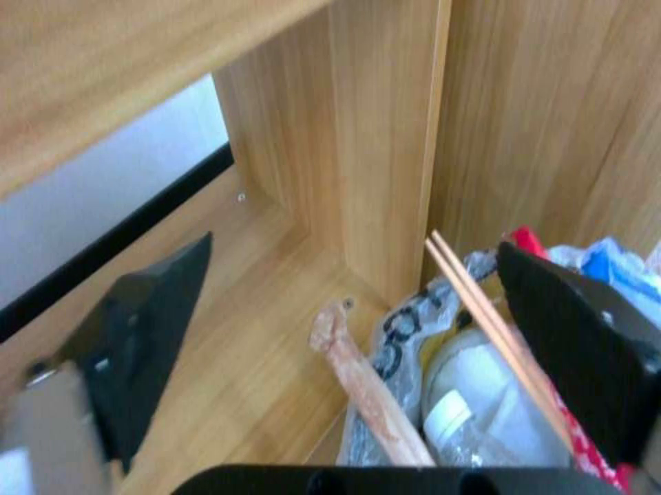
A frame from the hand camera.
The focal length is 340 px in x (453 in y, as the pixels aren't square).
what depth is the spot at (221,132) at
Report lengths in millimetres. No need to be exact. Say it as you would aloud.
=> Seven hundred four millimetres
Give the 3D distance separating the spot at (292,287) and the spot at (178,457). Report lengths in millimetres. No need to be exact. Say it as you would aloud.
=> One hundred ninety-seven millimetres
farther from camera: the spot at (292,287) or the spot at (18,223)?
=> The spot at (18,223)
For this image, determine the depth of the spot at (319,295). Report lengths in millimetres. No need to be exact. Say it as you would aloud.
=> Four hundred forty-four millimetres
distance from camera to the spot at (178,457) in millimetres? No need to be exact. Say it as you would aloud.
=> Three hundred fifty-six millimetres
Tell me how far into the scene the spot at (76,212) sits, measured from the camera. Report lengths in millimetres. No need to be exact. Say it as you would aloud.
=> Five hundred seventy-six millimetres
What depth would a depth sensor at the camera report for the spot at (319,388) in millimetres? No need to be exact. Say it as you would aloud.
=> Three hundred eighty millimetres
